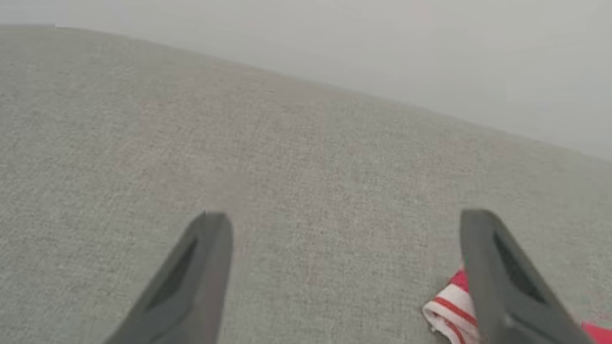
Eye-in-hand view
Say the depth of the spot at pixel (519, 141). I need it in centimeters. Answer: Approximately 44.7 centimetres.
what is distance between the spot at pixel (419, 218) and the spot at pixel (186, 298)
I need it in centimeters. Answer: Approximately 26.1 centimetres.
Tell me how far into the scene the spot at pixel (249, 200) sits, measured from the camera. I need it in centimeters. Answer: Approximately 32.1 centimetres.
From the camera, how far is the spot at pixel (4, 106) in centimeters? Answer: Approximately 36.9 centimetres.
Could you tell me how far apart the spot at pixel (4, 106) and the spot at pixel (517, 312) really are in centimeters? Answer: Approximately 36.7 centimetres.
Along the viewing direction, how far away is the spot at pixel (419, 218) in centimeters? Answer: Approximately 33.3 centimetres.
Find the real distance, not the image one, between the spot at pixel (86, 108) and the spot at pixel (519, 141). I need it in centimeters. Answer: Approximately 31.7 centimetres.
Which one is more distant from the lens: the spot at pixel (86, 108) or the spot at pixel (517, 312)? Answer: The spot at pixel (86, 108).
